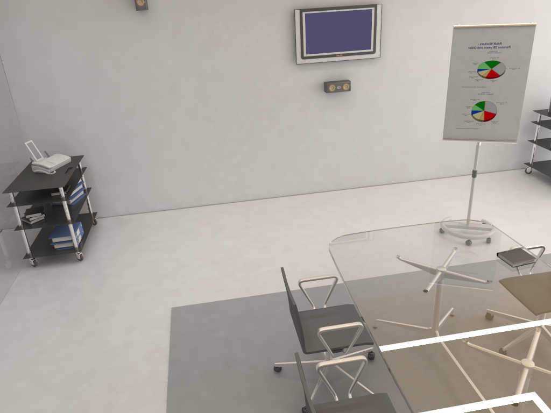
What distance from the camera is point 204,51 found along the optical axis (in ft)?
17.5

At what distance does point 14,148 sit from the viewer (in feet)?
16.7

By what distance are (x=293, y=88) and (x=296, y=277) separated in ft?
7.83

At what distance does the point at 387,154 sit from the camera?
6.22 meters

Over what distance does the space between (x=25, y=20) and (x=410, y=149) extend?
15.4ft

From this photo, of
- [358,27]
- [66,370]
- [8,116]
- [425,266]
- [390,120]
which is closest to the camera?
[425,266]

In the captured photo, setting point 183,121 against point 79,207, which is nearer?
point 79,207

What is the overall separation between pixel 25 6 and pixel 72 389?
3.82m

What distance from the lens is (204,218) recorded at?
5.74 metres

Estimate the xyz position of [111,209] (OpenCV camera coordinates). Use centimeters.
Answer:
(-203, 4, 590)

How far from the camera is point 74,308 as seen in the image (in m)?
4.22

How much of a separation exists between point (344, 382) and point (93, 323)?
7.05ft

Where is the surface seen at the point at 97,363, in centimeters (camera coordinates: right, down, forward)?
(-133, 118, 357)

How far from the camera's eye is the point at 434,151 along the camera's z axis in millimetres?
6314

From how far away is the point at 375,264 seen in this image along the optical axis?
3272 millimetres

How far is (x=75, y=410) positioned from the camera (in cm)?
318

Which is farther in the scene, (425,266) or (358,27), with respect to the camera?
(358,27)

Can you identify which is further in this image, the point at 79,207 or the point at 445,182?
the point at 445,182

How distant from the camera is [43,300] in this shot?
435cm

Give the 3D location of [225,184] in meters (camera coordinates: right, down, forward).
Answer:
(-0.63, -0.28, 6.01)

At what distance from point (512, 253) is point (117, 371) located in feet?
9.56

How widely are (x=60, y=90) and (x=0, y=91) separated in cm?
59

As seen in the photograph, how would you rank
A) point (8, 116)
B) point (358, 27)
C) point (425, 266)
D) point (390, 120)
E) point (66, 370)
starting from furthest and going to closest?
point (390, 120) > point (358, 27) > point (8, 116) > point (66, 370) > point (425, 266)
